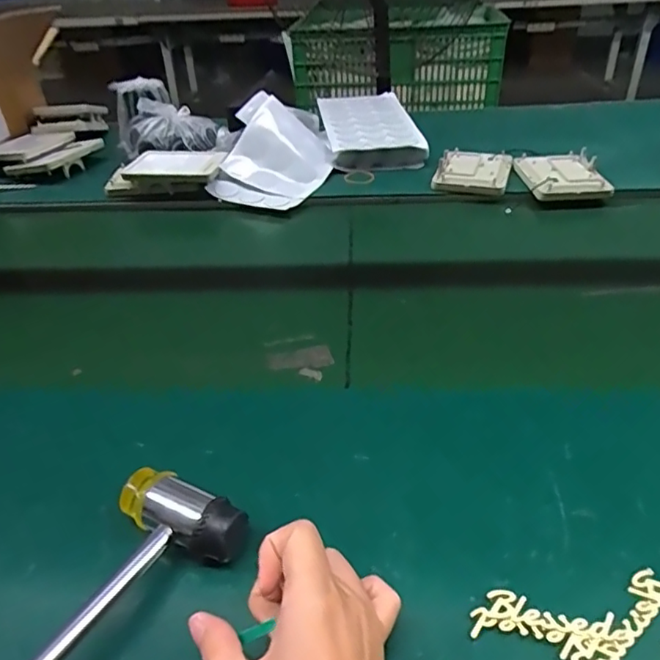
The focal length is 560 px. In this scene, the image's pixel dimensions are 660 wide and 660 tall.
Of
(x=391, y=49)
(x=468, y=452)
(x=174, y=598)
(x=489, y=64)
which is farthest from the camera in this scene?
(x=489, y=64)

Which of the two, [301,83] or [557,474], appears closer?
[557,474]

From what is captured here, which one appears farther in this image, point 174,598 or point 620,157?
point 620,157

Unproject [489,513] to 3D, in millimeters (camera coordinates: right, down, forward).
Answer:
(101, 117, 356)

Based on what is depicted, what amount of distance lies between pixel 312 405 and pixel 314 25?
1.536 m

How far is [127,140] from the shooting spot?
958 mm

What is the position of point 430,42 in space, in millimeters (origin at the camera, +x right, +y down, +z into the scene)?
(281, -809, 1576)

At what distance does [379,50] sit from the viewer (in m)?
1.472

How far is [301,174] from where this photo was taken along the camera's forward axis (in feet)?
2.812

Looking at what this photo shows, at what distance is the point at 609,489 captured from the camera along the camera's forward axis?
36.7 centimetres

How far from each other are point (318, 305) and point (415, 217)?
0.945ft

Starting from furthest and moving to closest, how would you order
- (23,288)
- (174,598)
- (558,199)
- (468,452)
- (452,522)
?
(558,199) → (23,288) → (468,452) → (452,522) → (174,598)

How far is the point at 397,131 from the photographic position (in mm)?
915

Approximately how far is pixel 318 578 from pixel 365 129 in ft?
2.738

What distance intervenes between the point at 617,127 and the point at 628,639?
0.945 m

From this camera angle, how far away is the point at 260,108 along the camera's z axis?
0.866 m

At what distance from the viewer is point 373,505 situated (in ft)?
1.198

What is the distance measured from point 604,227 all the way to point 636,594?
0.569 metres

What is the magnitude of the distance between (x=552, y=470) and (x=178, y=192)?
64.5 centimetres

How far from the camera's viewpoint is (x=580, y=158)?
824 millimetres

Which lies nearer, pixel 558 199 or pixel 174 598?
pixel 174 598

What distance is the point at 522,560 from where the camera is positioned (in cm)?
32.7

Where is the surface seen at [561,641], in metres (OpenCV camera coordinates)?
(0.119, 0.161, 0.290)
